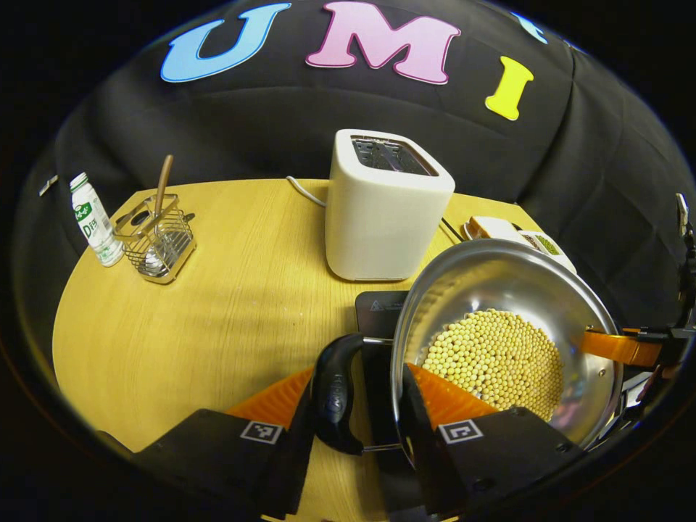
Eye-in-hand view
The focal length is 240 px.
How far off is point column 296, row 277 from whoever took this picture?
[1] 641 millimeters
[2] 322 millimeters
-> 2
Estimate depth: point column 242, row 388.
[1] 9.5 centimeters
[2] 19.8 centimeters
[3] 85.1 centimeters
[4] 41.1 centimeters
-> 2
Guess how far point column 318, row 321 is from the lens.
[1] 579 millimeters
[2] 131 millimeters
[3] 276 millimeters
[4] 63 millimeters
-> 3
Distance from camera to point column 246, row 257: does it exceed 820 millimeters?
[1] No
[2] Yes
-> 1
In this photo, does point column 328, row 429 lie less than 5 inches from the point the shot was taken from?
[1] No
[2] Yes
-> 2
